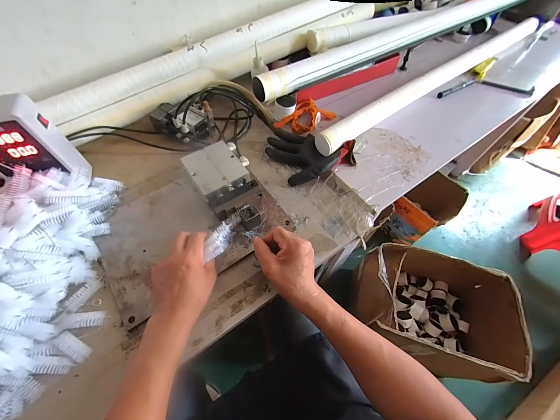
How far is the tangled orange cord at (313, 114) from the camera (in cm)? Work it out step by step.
Edge pixels: (273, 125), (336, 115)
Actual span: about 15.4 cm
Span in the image = sqrt((336 - 273)^2 + (125 - 115)^2) = 64 px
Focal length: about 250 px
Depth = focal length * actual span / span in the image = 250 * 15.4 / 64 = 60.2 cm
